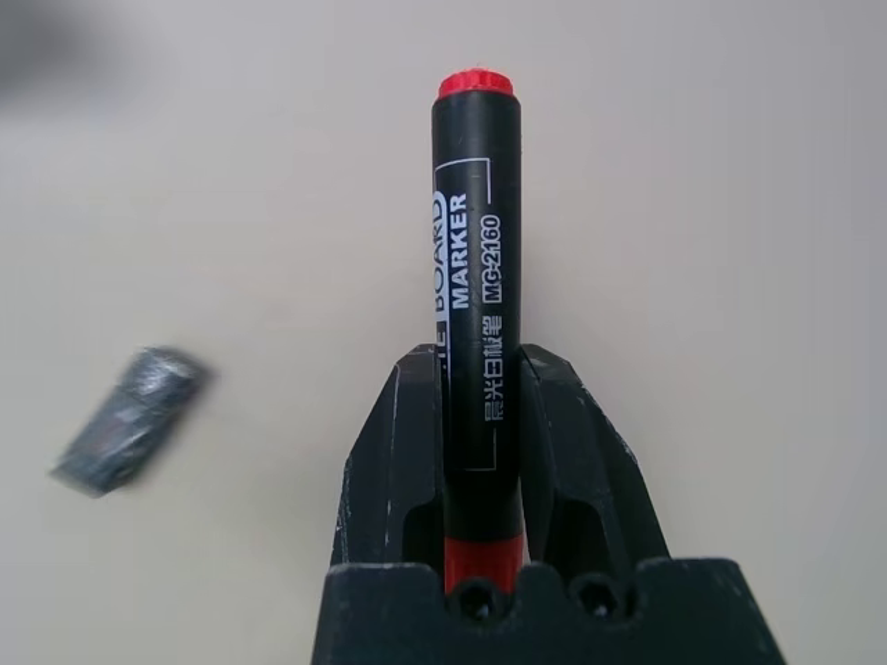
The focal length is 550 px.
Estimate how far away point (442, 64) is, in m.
0.21
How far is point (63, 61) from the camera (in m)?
0.18
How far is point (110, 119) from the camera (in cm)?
17.9
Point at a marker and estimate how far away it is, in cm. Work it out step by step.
Location: (476, 111)
Edges: (437, 331), (519, 330)
Span in the image = √((519 - 437)² + (331 - 330)²) = 82 px
Real span ≈ 1.7 cm
Depth = focal length · real span / span in the image = 550 · 1.7 / 82 = 11.4 cm
